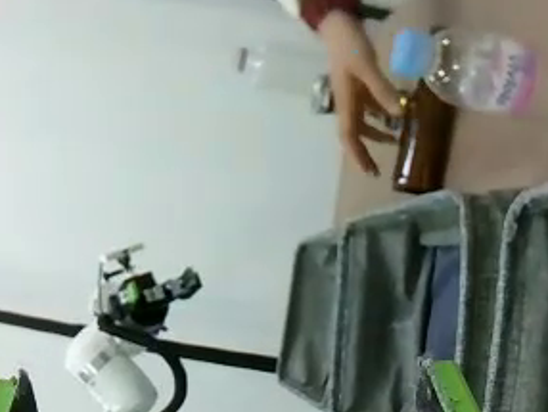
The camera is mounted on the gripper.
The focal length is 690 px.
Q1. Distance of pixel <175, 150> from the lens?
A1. 1.59 meters.

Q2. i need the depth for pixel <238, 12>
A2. 1.68 meters.

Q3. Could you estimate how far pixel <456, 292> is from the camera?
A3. 0.67 meters.

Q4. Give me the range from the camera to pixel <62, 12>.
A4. 1.58 meters.

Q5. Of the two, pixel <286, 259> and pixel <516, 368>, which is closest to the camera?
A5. Pixel <516, 368>.

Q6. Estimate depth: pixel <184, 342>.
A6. 1.51 meters.

